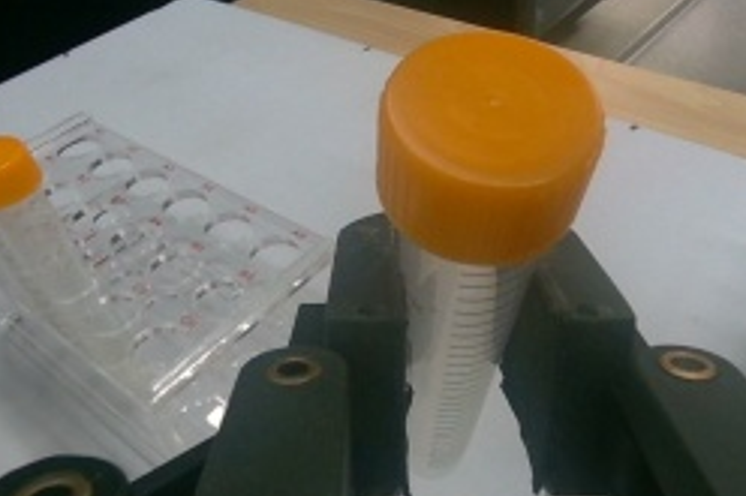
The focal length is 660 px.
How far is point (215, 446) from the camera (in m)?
0.06
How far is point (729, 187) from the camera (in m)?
0.33
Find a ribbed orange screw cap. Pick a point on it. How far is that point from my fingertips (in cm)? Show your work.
Where the fingertips would meet: at (457, 314), depth ≈ 11.2 cm
Ribbed orange screw cap: at (491, 118), depth ≈ 6.0 cm
Ahead = object depth − fingertip depth = 6.0 − 11.2 = -5.2 cm
Right of the fingertips ≈ -0.1 cm
Down from the fingertips ≈ -2.1 cm
Total distance = √(ahead² + right² + down²) = √((-5.2)² + (-0.1)² + (-2.1)²) = 5.6 cm
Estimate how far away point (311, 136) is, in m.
0.39
